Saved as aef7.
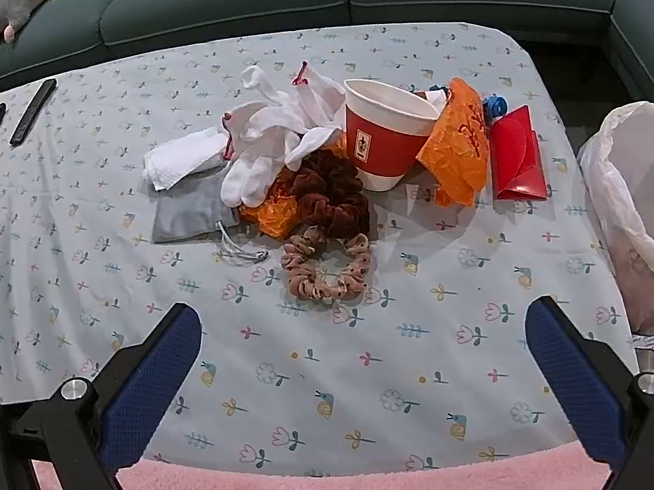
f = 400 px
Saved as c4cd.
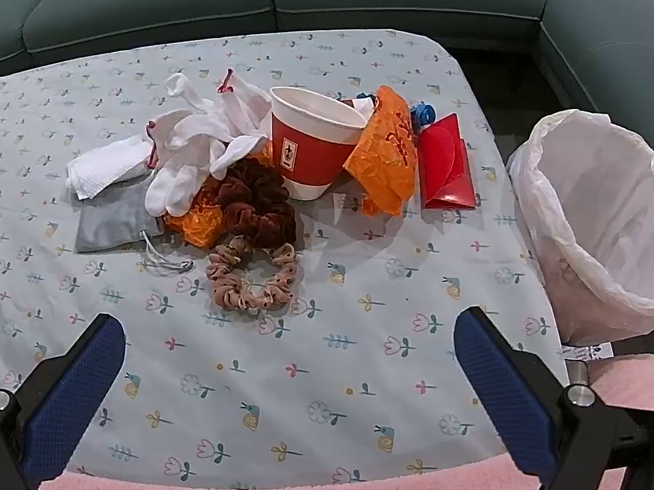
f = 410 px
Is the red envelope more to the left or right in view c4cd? right
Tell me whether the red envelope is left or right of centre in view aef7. right
